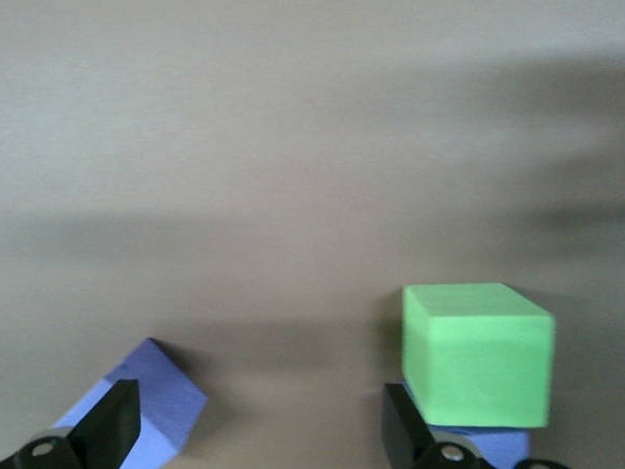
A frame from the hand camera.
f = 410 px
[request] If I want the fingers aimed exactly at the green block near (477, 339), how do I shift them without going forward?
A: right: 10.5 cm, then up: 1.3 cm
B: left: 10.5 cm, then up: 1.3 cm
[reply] A
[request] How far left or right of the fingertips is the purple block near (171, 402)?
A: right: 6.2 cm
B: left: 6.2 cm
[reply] B
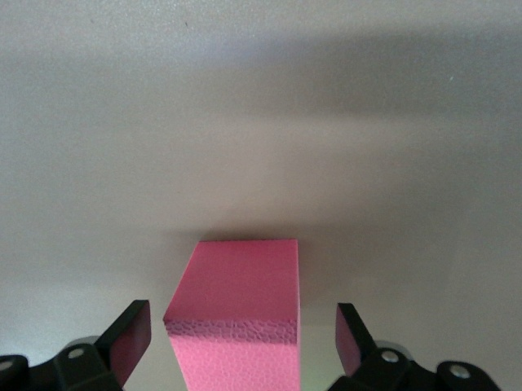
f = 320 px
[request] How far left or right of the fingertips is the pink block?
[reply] Left: 0.3 cm
